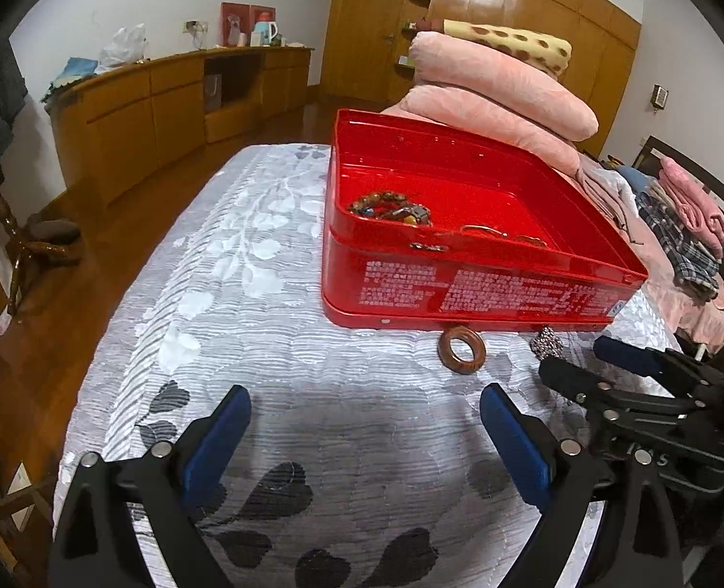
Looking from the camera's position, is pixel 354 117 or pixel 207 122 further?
pixel 207 122

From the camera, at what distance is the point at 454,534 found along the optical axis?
90 millimetres

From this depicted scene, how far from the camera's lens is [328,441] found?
0.115 meters

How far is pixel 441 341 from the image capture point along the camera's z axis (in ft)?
0.506

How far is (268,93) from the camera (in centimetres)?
174.8

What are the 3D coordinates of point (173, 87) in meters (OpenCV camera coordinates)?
(-0.937, -1.034, 0.972)

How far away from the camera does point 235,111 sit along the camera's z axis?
1.470m

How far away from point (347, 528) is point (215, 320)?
0.122 metres

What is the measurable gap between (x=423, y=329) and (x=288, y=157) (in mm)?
257

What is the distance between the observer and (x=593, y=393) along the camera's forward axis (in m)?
0.101

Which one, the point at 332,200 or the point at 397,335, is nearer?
the point at 332,200

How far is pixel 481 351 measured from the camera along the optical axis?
0.153 meters

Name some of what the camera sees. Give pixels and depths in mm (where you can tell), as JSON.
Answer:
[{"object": "beaded bracelet", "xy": [385, 204]}, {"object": "wooden cabinet", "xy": [173, 106], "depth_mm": 1039}, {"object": "wooden floor", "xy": [77, 264]}, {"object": "silver ball-chain necklace", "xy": [548, 342]}, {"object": "red tin box", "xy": [462, 288], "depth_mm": 142}, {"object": "brown wooden ring", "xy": [463, 349]}]

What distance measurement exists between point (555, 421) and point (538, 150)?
928 millimetres

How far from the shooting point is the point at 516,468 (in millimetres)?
73

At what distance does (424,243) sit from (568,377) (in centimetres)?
10.2

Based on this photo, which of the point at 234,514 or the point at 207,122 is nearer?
the point at 234,514

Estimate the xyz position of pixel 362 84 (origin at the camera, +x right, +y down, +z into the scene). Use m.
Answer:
(-0.009, -2.610, 3.008)
